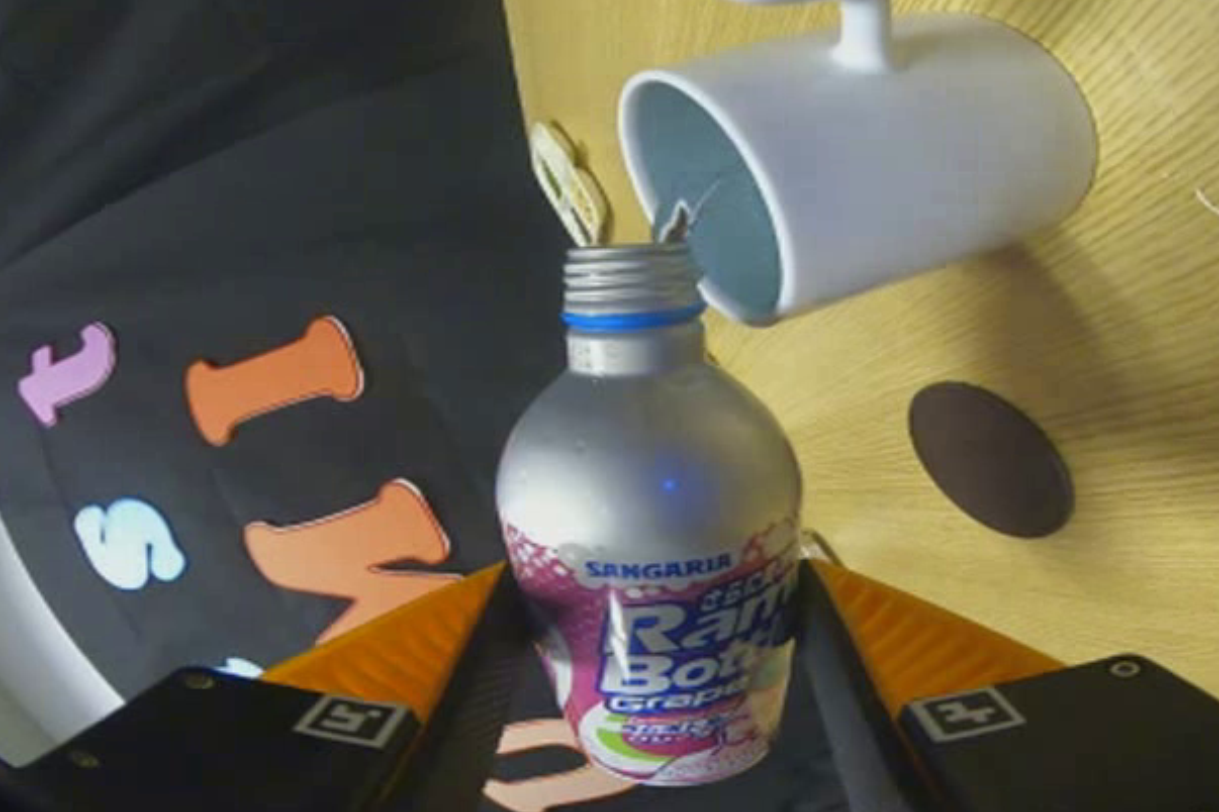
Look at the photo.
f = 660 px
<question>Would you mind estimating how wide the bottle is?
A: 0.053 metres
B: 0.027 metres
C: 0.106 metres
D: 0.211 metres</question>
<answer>A</answer>
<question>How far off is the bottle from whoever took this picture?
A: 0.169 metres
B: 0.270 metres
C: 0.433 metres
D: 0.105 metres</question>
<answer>D</answer>
